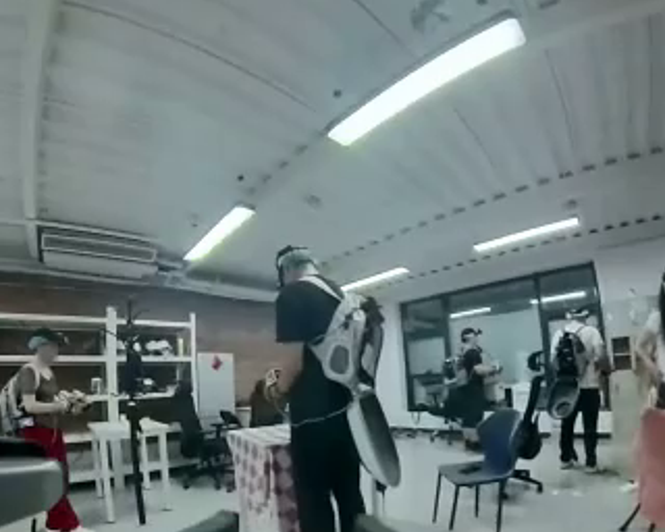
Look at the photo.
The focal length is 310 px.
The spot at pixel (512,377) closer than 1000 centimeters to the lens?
yes
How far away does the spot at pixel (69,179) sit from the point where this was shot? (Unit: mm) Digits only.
2195
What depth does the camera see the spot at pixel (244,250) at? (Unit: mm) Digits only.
4178
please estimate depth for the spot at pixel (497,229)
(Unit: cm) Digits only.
394.7
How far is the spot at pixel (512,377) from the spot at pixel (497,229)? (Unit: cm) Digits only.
250.0
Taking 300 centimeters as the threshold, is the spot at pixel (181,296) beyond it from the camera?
yes
